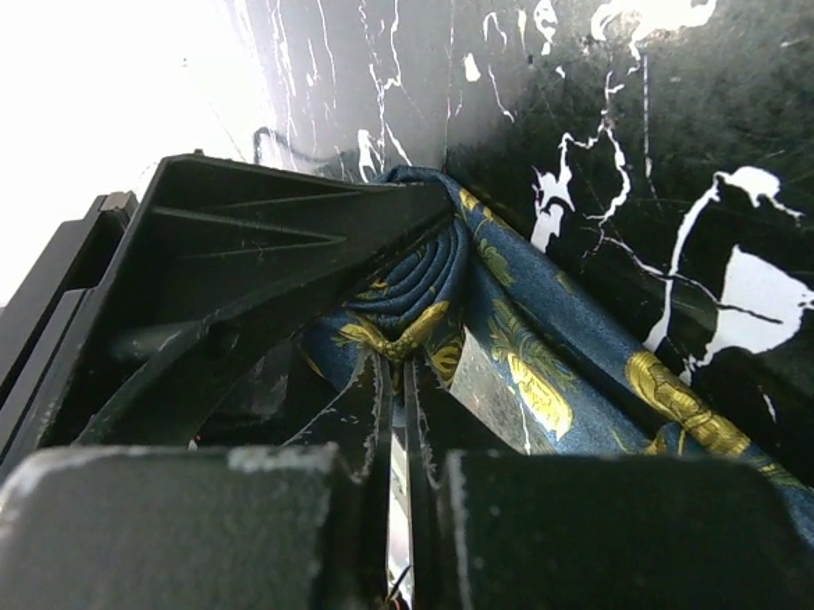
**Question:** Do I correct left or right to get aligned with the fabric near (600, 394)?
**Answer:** Right

